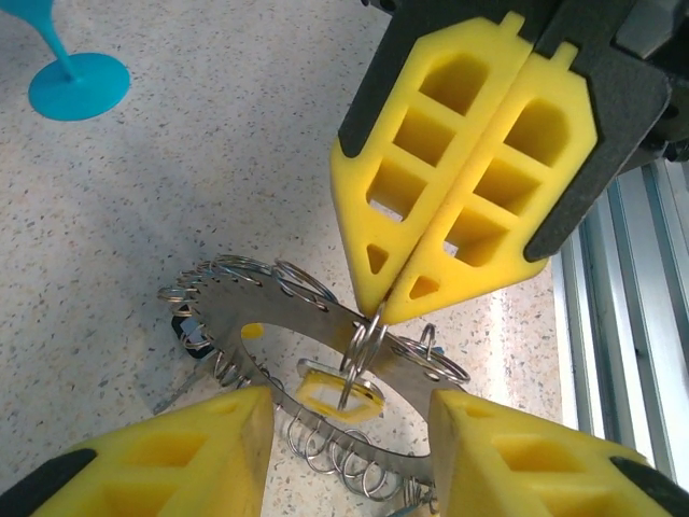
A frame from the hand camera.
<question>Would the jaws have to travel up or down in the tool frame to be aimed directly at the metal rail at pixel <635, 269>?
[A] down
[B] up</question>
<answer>A</answer>
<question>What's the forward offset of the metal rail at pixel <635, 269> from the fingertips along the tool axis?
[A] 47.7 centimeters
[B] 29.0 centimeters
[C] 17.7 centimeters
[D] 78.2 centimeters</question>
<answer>C</answer>
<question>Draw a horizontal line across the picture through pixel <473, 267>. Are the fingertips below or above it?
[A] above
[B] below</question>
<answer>B</answer>
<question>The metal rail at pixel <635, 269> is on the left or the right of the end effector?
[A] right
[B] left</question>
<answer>A</answer>
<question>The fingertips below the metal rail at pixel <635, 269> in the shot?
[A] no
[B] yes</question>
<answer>B</answer>
